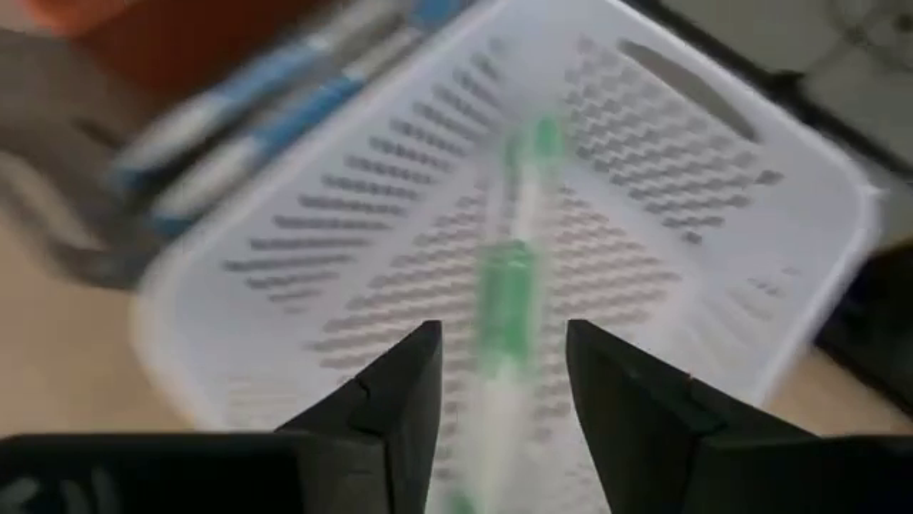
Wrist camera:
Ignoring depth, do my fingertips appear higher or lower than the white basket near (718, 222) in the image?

lower

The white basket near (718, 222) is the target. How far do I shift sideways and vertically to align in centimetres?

right: 9.7 centimeters, up: 0.3 centimeters

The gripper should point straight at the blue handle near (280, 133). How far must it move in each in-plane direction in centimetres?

left: 8.9 centimeters, up: 3.6 centimeters

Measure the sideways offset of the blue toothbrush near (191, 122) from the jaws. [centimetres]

left: 13.7 centimeters

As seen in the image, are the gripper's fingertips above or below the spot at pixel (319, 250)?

below

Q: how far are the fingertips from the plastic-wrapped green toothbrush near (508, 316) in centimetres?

10.9 centimeters

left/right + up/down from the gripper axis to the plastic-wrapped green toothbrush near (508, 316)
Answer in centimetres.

right: 1.3 centimeters, down: 4.6 centimeters

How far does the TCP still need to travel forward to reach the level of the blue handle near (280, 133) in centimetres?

11.1 centimeters

